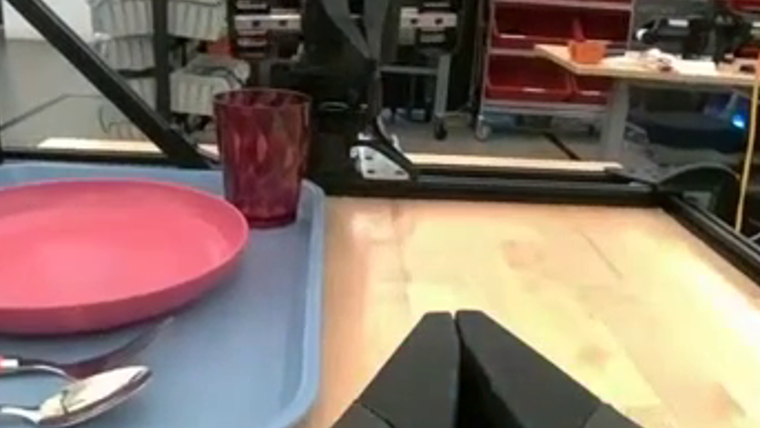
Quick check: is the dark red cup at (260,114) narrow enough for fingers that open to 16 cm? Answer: yep
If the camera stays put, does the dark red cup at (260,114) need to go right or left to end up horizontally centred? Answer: right
